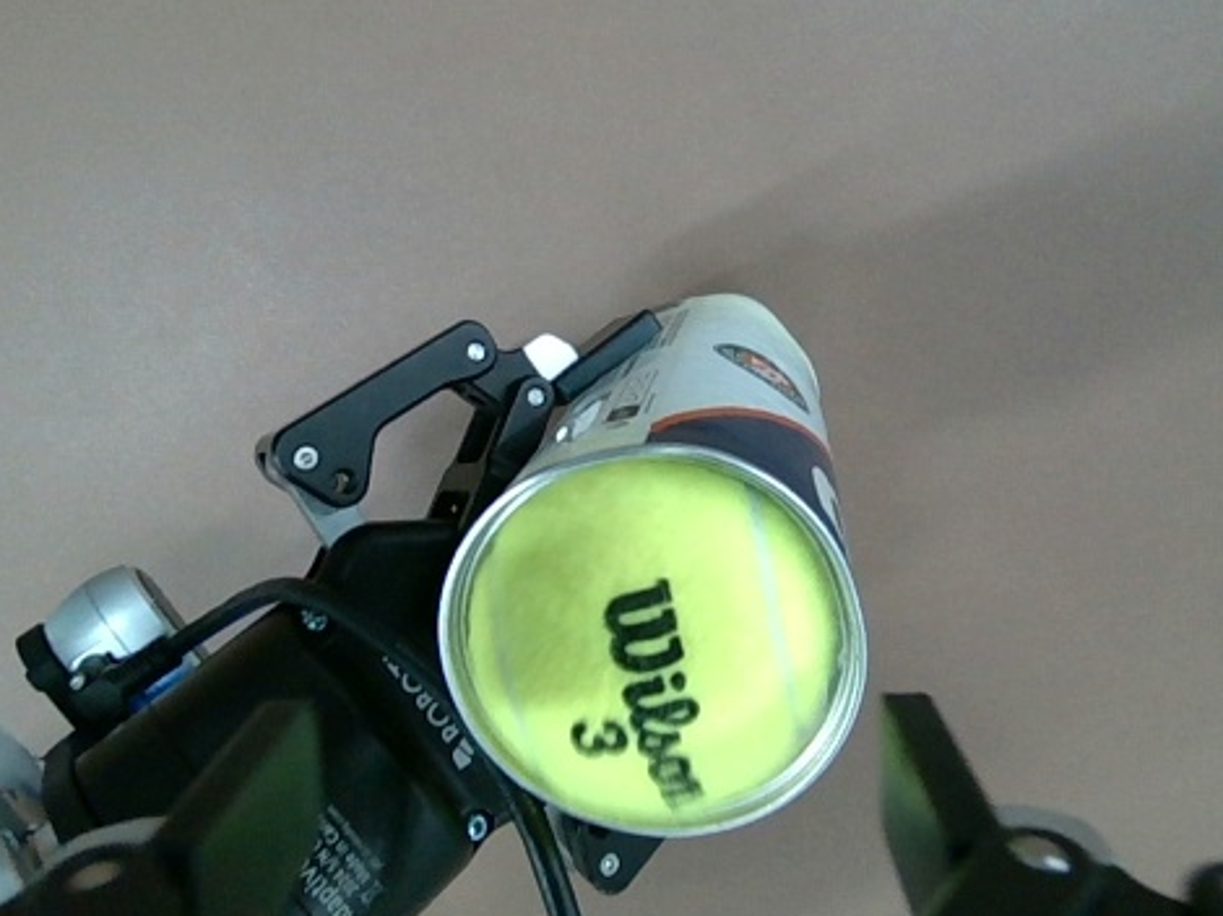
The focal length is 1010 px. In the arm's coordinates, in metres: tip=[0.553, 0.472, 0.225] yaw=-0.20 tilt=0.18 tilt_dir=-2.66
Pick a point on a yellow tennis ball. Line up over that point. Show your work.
Yellow tennis ball: at (657, 636)
Spot straight below the gripper: (606, 702)
Gap right in the picture ≈ 0.009 m
Gap up in the picture ≈ 0.012 m
Picture right, in the arm's axes = (cos(yaw), sin(yaw)) = (cos(-0.20), sin(-0.20)) = (0.980, -0.199)
Picture up, in the arm's axes = (-sin(yaw), cos(yaw)) = (0.199, 0.980)
Move = gap right * picture right + gap up * picture up = 0.009 * (0.980, -0.199) + 0.012 * (0.199, 0.980) = (0.011, 0.010) m
New position = tip + move = (0.553, 0.472) + (0.011, 0.010) = (0.564, 0.482) m
Length of the move = sqrt(0.011^2 + 0.010^2) = 0.015 m
Lined up before moving (within 0.02 m)? 0.015 < 0.02, so yes
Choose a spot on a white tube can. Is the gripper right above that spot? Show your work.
White tube can: at (745, 378)
Spot straight below the gripper: (606, 702)
Gap right in the picture ≈ 0.020 m
Gap up in the picture ≈ 0.042 m
Picture right, in the arm's axes = (cos(yaw), sin(yaw)) = (cos(-0.20), sin(-0.20)) = (0.980, -0.199)
Picture up, in the arm's axes = (-sin(yaw), cos(yaw)) = (0.199, 0.980)
Move = gap right * picture right + gap up * picture up = 0.020 * (0.980, -0.199) + 0.042 * (0.199, 0.980) = (0.028, 0.037) m
New position = tip + move = (0.553, 0.472) + (0.028, 0.037) = (0.581, 0.509) m
Length of the move = sqrt(0.028^2 + 0.037^2) = 0.046 m
Lined up (within 0.02 m)? 0.046 >= 0.02, so no
